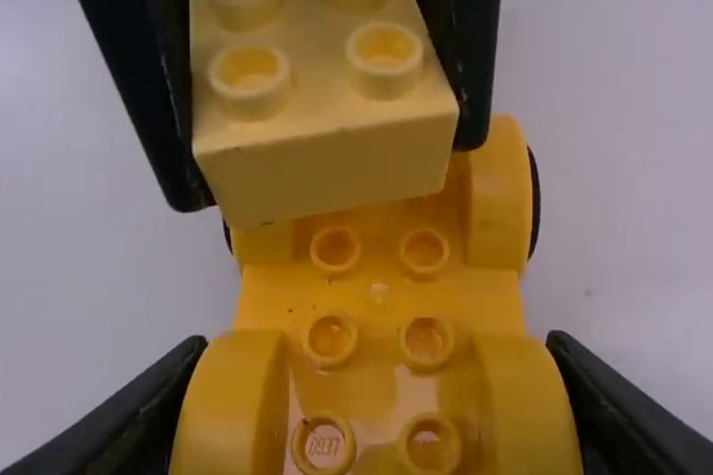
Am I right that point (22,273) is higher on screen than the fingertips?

Yes

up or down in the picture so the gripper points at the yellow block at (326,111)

Up

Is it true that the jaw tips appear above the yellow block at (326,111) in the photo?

No

